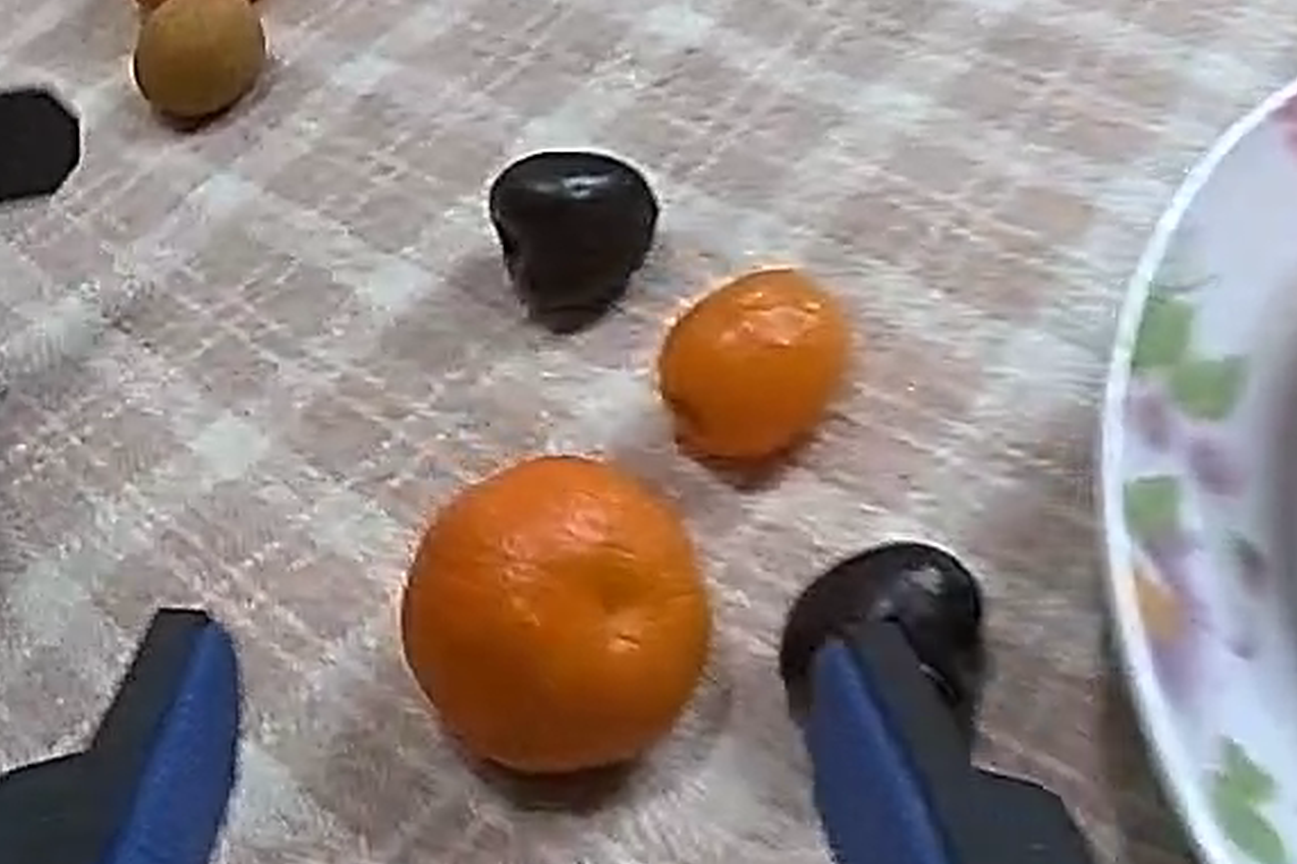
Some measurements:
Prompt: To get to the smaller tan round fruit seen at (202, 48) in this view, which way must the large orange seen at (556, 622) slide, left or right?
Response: Left.

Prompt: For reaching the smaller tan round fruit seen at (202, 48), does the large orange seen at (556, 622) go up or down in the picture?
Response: Up.

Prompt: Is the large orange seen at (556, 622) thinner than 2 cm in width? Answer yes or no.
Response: No.

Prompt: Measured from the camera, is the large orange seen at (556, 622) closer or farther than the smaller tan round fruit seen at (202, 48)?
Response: Closer.

